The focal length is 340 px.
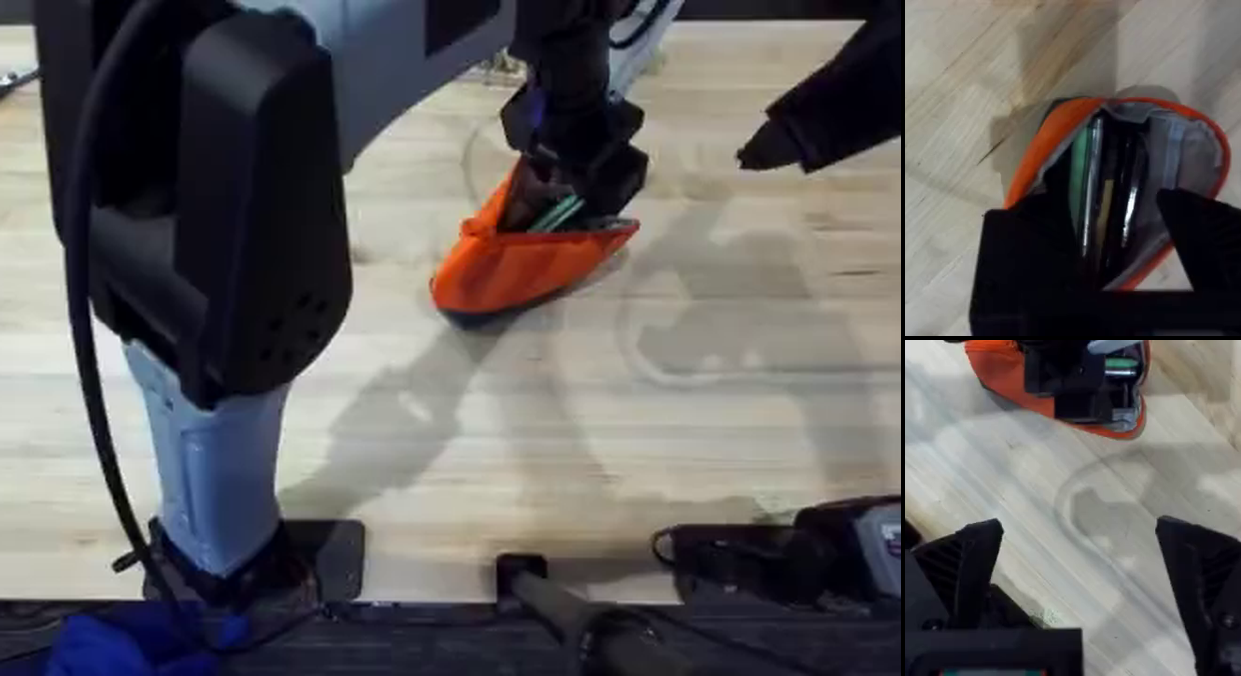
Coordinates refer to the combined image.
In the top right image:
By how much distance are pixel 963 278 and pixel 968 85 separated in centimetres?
17.3

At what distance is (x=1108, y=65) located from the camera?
261 mm

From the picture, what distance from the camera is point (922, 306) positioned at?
0.303m

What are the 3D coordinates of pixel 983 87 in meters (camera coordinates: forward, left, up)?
(0.248, 0.066, 0.060)

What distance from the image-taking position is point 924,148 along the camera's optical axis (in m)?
0.254

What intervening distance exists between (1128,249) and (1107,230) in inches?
0.89

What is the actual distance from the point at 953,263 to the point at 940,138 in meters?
0.116

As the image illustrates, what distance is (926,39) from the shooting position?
0.749 ft

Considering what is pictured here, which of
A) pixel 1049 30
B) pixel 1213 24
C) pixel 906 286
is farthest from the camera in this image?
pixel 906 286

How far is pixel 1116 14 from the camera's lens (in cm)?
25.0

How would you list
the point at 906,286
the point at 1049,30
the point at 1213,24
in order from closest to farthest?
the point at 1049,30
the point at 1213,24
the point at 906,286

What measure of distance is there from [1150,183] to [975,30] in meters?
0.169

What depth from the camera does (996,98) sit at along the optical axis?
25.2 centimetres

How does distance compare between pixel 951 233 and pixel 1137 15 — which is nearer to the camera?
pixel 1137 15

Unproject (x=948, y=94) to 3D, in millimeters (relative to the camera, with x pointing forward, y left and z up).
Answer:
(244, 92, 54)

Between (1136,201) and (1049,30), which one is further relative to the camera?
(1136,201)

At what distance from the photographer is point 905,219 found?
27.0cm

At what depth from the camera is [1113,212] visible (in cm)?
27.0

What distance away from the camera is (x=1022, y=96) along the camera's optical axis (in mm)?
256

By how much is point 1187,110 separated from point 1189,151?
0.028 m

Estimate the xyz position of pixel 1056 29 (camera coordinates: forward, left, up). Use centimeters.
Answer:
(24.4, 1.2, 9.9)

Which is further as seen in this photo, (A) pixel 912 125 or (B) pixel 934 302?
(B) pixel 934 302

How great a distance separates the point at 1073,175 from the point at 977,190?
84mm
